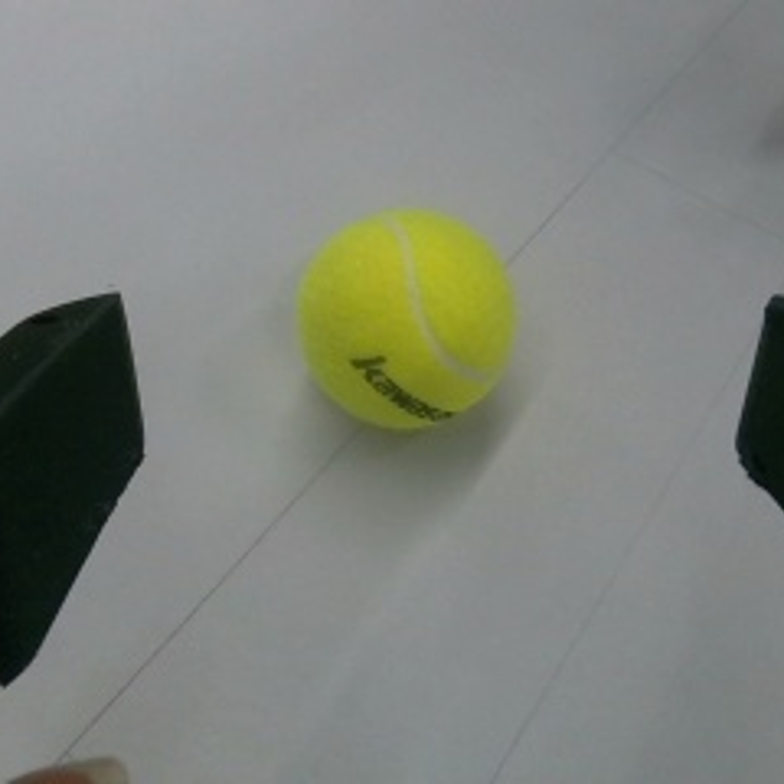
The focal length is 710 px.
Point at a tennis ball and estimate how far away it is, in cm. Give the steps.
Pixel: (406, 298)
Edges: (372, 216), (440, 421)
Span in the image = √((440 − 372)² + (421 − 216)²) = 216 px
True span ≈ 6.2 cm
Depth = focal length × true span ÷ span in the image = 710 × 6.2 ÷ 216 = 20.4 cm
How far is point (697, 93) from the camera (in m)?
0.351
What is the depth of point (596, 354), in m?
0.262
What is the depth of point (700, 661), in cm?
20.6
